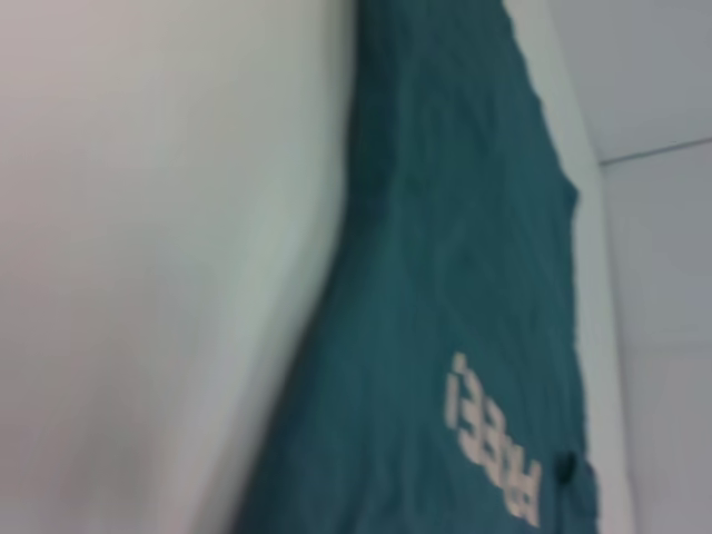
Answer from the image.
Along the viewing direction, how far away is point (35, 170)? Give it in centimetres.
16.5

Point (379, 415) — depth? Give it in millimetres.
282

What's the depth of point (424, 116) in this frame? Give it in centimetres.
42.7

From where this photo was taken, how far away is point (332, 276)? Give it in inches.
11.4

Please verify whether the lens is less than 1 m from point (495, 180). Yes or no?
Yes.

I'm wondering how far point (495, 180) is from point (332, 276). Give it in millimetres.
311

